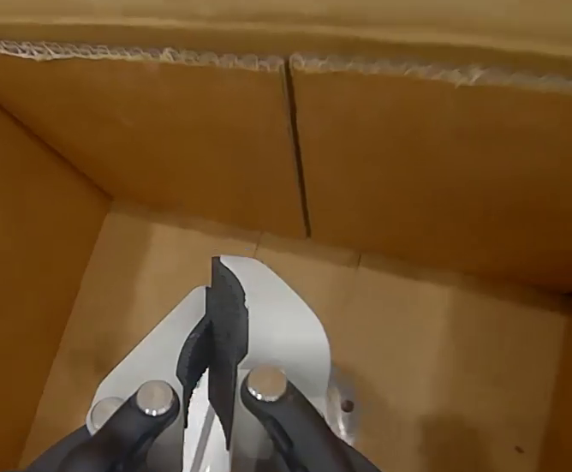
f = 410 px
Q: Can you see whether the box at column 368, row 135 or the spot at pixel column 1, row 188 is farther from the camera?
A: the spot at pixel column 1, row 188
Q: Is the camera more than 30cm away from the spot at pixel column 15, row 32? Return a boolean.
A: false
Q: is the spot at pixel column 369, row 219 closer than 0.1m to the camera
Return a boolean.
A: false
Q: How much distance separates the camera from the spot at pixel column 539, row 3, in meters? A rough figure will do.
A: 0.11m
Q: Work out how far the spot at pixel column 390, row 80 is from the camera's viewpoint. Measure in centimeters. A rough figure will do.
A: 13cm
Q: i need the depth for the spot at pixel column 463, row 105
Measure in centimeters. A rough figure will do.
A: 13cm
